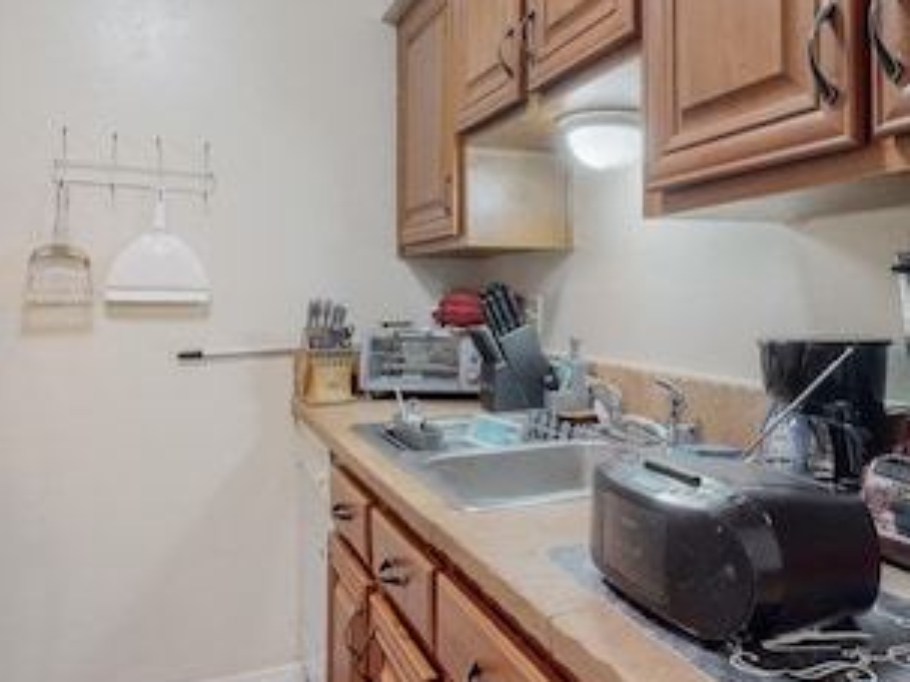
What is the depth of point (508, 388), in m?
1.640
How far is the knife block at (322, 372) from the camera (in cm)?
197.8
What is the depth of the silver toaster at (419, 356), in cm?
188.8
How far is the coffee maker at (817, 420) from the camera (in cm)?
93.8
